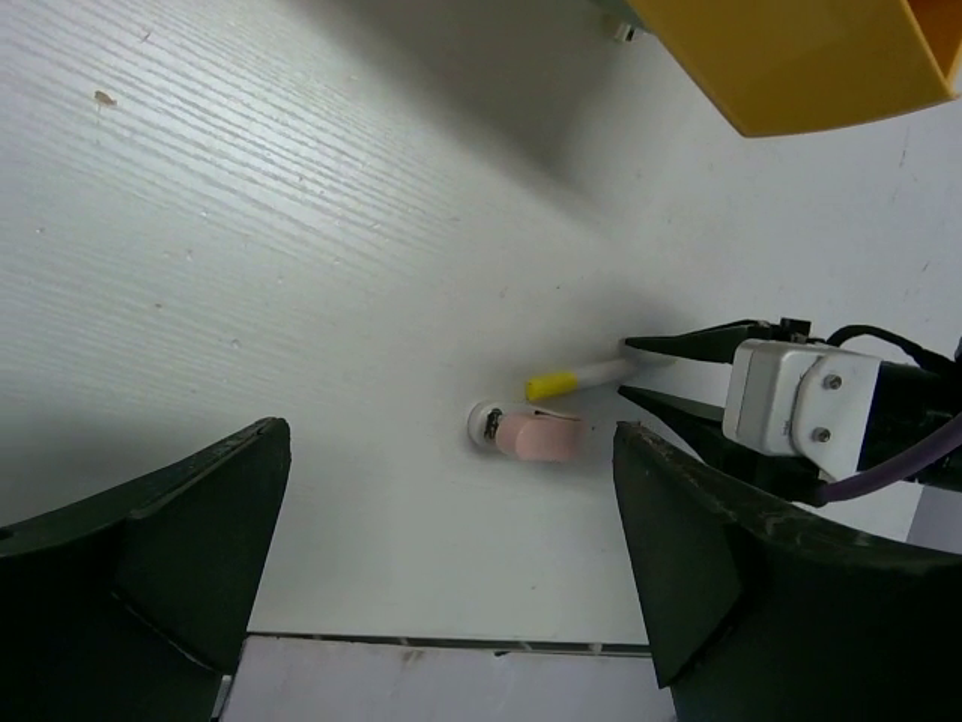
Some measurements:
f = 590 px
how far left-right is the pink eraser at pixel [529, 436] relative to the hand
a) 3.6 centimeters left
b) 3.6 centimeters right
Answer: b
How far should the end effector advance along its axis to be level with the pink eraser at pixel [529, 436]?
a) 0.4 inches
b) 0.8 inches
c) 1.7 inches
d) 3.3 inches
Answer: d
